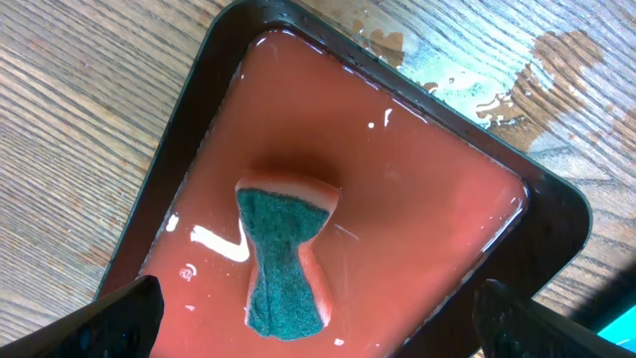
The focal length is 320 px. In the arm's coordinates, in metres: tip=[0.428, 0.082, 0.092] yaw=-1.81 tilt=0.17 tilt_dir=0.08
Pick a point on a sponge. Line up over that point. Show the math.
Sponge: pixel (288, 202)
Where the gripper would land: (324, 207)
Error right in the picture: about -0.018 m
Error up in the picture: about 0.003 m
Picture right, in the arm's axes = (cos(yaw), sin(yaw)) = (cos(-1.81), sin(-1.81)) = (-0.237, -0.972)
Picture up, in the arm's axes = (-sin(yaw), cos(yaw)) = (0.972, -0.237)
Move = error right * picture right + error up * picture up = -0.018 * (-0.237, -0.972) + 0.003 * (0.972, -0.237) = (0.007, 0.017) m
Target = tip + move = (0.428, 0.082) + (0.007, 0.017) = (0.435, 0.099) m
Distance to move = sqrt(0.007^2 + 0.017^2) = 0.018 m
Lined up before moving (within 0.02 m)? 0.018 < 0.02, so yes
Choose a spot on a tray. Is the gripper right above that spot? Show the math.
Tray: pixel (538, 248)
Where the gripper would land: (324, 207)
Error right in the picture: about 0.115 m
Error up in the picture: about -0.025 m
Picture right, in the arm's axes = (cos(yaw), sin(yaw)) = (cos(-1.81), sin(-1.81)) = (-0.237, -0.972)
Picture up, in the arm's axes = (-sin(yaw), cos(yaw)) = (0.972, -0.237)
Move = error right * picture right + error up * picture up = 0.115 * (-0.237, -0.972) + (-0.025) * (0.972, -0.237) = (-0.052, -0.106) m
Target = tip + move = (0.428, 0.082) + (-0.052, -0.106) = (0.376, -0.024) m
Distance to move = sqrt((-0.052)^2 + (-0.106)^2) = 0.118 m
Lined up (within 0.02 m)? 0.118 >= 0.02, so no
